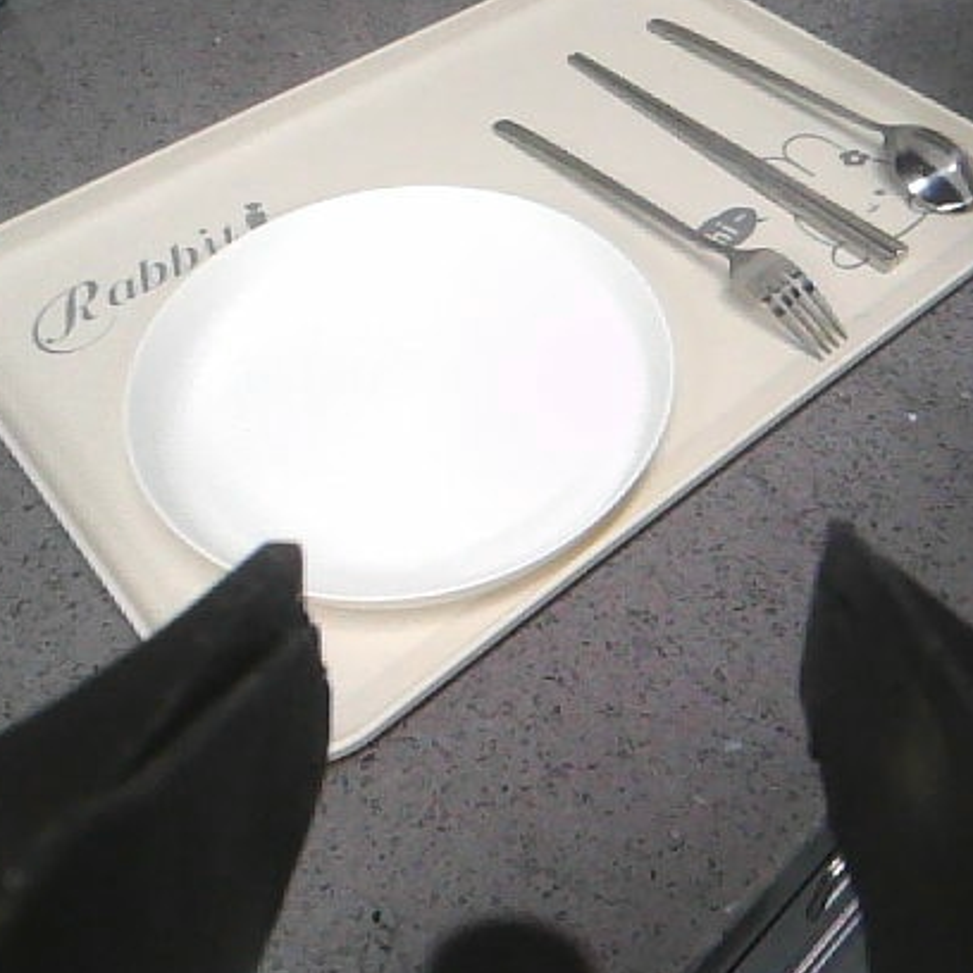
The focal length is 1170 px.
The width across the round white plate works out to 18.1 centimeters.
